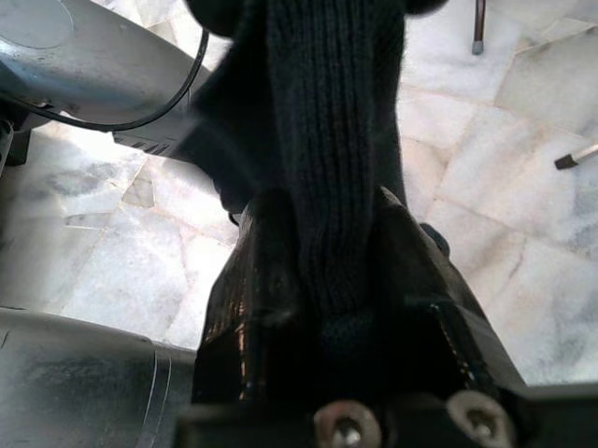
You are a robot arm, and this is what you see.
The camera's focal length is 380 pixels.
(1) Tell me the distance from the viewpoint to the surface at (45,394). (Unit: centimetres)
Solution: approx. 18.4 cm
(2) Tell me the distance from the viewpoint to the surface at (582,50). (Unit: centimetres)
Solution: approx. 91.5 cm
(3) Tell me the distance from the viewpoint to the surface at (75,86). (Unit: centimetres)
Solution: approx. 26.5 cm
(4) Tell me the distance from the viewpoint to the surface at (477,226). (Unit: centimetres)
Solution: approx. 80.8 cm
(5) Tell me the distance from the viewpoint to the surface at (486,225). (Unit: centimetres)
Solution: approx. 80.6 cm
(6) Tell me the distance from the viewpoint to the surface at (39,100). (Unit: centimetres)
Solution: approx. 26.4 cm
